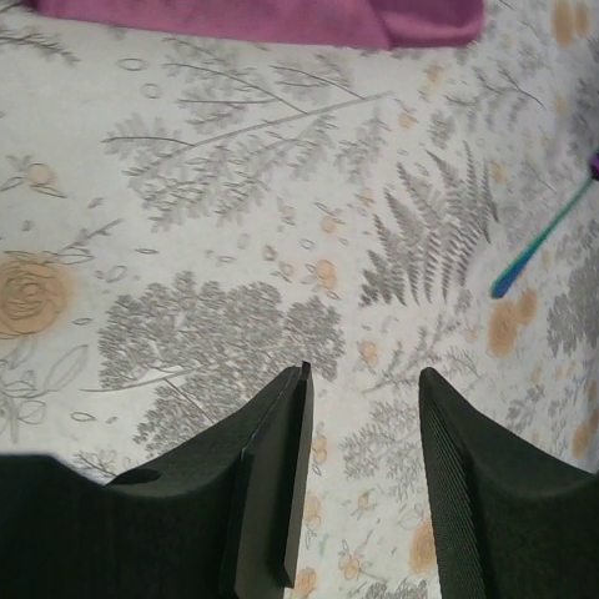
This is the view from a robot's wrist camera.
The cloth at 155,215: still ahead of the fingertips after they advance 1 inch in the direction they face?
yep
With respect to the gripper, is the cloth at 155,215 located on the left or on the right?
left
